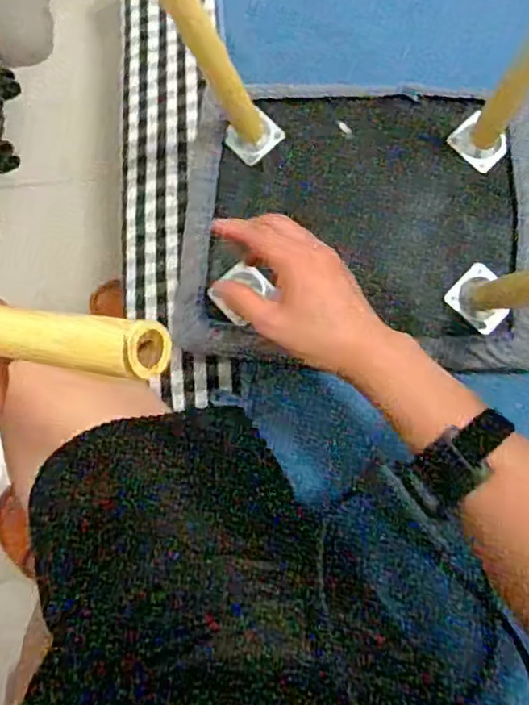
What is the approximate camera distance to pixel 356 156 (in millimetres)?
614

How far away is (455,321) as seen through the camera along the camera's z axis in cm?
57.5

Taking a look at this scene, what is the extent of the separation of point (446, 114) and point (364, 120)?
81 mm

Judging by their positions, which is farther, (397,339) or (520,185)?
(520,185)

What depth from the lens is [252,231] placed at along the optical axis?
457mm

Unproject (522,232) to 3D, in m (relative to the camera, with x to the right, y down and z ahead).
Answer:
(0.237, -0.112, 0.555)

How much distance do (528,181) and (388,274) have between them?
0.518ft

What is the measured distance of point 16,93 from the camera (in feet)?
4.67

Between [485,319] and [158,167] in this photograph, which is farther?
[158,167]

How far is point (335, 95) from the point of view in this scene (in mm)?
600

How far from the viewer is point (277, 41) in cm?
63.6

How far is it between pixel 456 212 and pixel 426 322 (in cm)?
10.9

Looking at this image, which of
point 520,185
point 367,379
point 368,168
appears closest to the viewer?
point 367,379

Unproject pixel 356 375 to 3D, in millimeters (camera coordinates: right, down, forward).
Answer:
(63, 11, 427)

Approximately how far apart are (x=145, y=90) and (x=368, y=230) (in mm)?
296

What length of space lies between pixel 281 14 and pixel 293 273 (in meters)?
0.38

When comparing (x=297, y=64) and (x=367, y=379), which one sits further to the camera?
(x=297, y=64)

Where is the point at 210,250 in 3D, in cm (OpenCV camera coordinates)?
(-4.9, -10.1, 59.6)

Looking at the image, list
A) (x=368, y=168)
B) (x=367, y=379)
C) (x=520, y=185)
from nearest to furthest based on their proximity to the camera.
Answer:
(x=367, y=379) < (x=520, y=185) < (x=368, y=168)

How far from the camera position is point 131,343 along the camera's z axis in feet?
0.93

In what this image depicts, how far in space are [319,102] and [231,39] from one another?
0.13 metres

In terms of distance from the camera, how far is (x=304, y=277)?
17.27 inches

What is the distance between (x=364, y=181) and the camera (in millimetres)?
615
